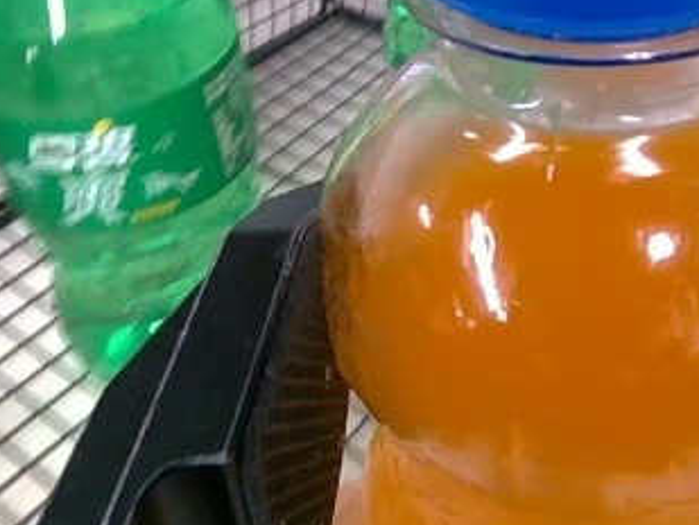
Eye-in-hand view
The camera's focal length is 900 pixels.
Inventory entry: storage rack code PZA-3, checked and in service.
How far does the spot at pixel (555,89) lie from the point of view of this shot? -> 0.064 meters
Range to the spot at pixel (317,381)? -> 0.080 meters
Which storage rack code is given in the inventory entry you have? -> Rack code PZA-3
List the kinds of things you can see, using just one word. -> Bottles
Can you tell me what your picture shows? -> A bottle of orange liquid with a blue cap is up close beside a black gripper part, with green bottles behind it in a wire-mesh enclosure.
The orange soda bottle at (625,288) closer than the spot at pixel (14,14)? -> yes
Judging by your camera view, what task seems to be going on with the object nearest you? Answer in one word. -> Grasping
